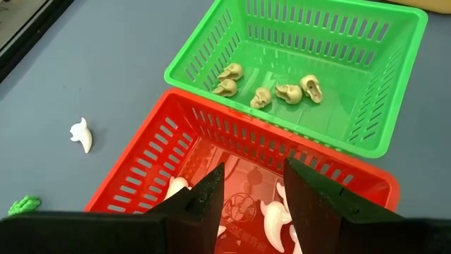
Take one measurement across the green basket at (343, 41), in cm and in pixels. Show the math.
Physical size: about 15.6 cm
Opposite edges: (199, 23), (405, 87)
Size in pixels = sqrt((405 - 199)^2 + (87 - 23)^2) = 216 px
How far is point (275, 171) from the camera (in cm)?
18.5
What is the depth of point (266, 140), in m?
0.155
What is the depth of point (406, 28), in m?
0.160
